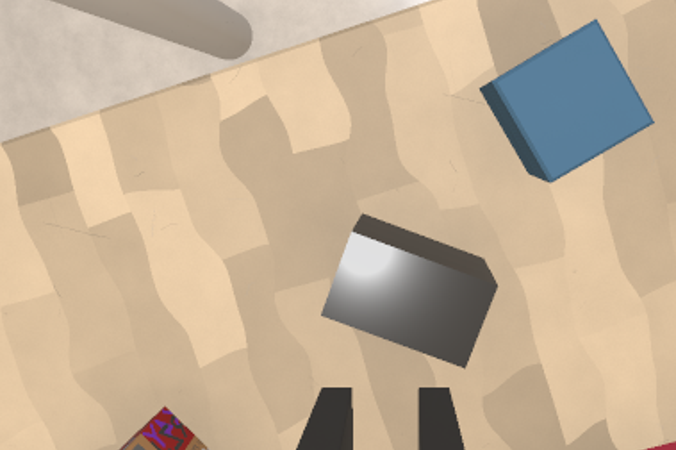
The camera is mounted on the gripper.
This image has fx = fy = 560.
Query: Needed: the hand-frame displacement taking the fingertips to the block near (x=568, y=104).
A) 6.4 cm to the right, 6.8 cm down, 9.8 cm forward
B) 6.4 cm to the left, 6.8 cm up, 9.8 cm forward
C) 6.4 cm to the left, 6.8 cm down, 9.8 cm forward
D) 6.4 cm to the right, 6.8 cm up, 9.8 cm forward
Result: D
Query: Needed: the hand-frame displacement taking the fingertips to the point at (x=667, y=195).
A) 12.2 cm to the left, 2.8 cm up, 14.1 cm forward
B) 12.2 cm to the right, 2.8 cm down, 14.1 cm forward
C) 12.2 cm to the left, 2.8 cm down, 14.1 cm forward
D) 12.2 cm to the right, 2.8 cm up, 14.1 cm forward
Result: D
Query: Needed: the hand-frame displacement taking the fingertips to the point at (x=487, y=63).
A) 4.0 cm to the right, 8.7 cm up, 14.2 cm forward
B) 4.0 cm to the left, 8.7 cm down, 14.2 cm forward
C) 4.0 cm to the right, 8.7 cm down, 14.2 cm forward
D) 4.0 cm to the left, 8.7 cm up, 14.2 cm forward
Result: A
